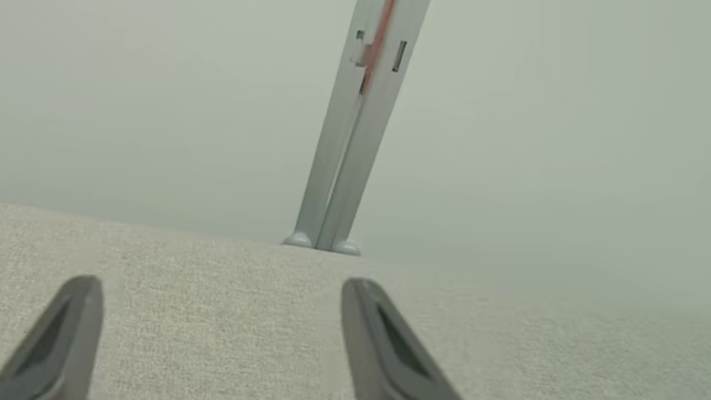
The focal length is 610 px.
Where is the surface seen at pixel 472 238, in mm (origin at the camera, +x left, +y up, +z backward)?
(-150, -54, -871)

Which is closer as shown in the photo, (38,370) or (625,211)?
(38,370)

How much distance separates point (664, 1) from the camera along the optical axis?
2.596ft

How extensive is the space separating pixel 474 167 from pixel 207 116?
341 millimetres

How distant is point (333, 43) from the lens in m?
0.722

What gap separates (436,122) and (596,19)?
0.201 m

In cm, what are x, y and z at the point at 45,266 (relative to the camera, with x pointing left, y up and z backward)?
(19.2, -3.9, -34.6)

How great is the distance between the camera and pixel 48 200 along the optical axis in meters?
0.710

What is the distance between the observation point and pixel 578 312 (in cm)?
52.6

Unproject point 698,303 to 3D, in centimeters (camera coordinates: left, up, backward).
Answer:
(-48.1, -15.3, -99.0)

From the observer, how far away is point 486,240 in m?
0.877

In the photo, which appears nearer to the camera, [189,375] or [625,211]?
[189,375]

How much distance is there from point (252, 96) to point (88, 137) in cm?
20.5

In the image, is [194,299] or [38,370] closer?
[38,370]

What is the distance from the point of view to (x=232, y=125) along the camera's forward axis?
2.398ft

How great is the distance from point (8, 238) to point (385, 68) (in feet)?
1.623

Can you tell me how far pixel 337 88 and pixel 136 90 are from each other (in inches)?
9.29

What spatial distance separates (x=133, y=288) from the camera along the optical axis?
0.354 m

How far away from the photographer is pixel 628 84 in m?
0.825

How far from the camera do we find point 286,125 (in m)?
0.747

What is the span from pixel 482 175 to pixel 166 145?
0.400 metres

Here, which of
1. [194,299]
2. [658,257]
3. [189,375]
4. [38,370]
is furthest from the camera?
[658,257]

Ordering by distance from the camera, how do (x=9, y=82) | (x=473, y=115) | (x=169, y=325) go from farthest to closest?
(x=473, y=115) → (x=9, y=82) → (x=169, y=325)
